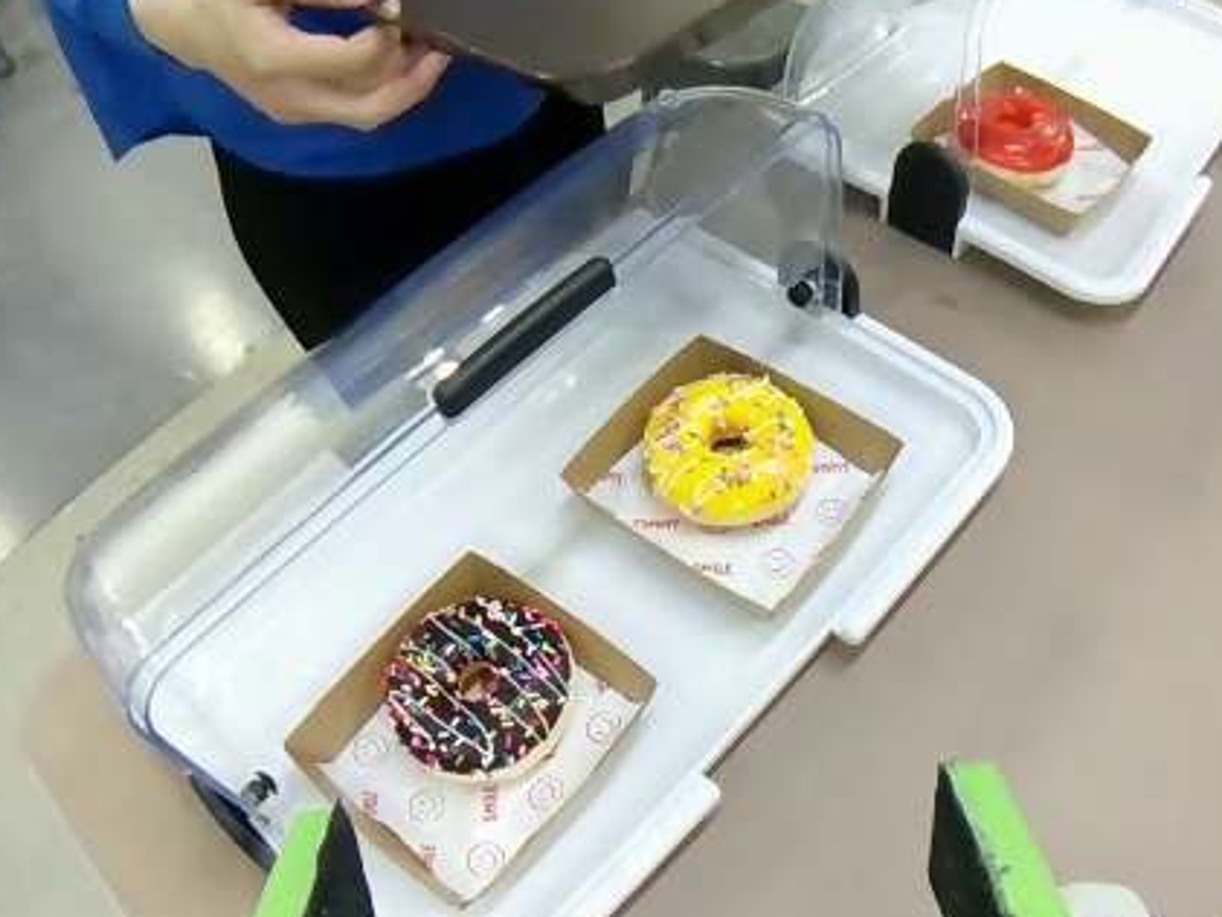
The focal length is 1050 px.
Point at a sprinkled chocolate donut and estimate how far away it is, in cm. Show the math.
Location: (477, 683)
Endpoints: (454, 772), (497, 600)
Size in pixels = sqrt((497 - 454)^2 + (772 - 600)^2) = 177 px
Actual size: about 8.8 cm
Distance = focal length * actual size / size in pixels = 1050 * 8.8 / 177 = 52.2 cm
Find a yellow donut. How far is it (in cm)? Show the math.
Location: (730, 445)
Endpoints: (645, 451), (814, 451)
Size in pixels = 814 - 645 = 169 px
Actual size: about 9.2 cm
Distance = focal length * actual size / size in pixels = 1050 * 9.2 / 169 = 57.2 cm
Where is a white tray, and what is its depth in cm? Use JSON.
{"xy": [224, 689], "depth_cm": 55.0}
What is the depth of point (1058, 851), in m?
0.457
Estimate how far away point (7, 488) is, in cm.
185.6
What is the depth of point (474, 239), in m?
0.465
